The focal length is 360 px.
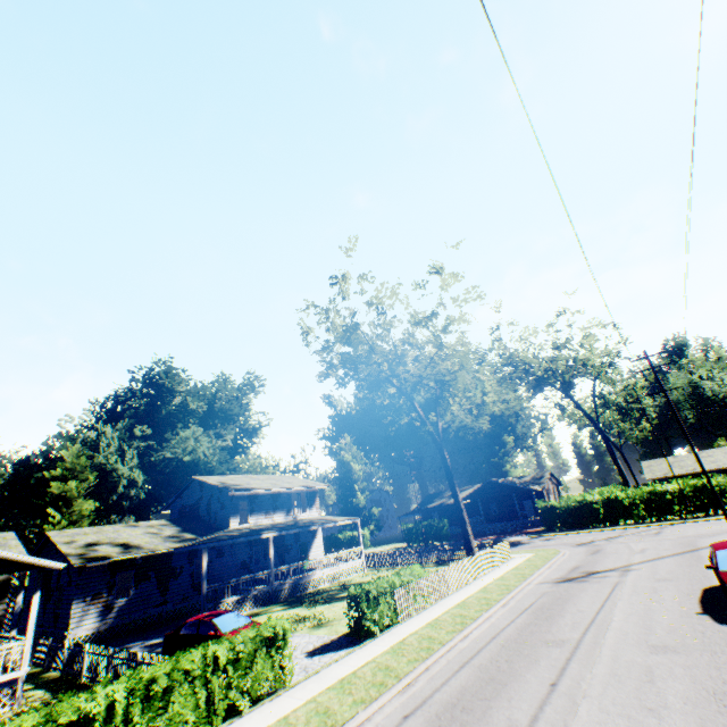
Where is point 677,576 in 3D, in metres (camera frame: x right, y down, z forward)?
(13.69, 9.28, 15.84)

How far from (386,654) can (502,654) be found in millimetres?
3737

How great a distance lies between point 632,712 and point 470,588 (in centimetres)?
1301

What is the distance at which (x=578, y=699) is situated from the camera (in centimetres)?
803

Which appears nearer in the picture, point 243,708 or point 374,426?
point 243,708

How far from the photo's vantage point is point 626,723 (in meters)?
7.00

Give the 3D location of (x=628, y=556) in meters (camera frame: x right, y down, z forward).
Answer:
(15.57, 11.31, 21.34)

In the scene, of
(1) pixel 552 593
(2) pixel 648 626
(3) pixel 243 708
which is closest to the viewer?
(3) pixel 243 708

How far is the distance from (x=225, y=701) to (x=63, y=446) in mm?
41495

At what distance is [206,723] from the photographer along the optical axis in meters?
9.01

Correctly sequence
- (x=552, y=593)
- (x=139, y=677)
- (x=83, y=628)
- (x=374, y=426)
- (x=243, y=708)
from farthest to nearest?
(x=374, y=426) → (x=83, y=628) → (x=552, y=593) → (x=243, y=708) → (x=139, y=677)

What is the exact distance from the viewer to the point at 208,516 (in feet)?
104

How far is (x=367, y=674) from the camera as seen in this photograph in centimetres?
1088

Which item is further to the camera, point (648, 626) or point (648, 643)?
point (648, 626)

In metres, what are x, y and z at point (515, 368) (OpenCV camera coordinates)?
(21.84, 0.74, 52.34)

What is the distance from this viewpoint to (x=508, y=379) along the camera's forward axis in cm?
5778

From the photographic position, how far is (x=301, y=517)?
3512 centimetres

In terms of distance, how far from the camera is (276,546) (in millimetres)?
31938

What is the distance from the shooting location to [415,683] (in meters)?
10.1

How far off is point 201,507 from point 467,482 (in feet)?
201

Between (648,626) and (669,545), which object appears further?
(669,545)

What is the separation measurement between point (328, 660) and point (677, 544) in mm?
22545

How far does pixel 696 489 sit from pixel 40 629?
5125cm
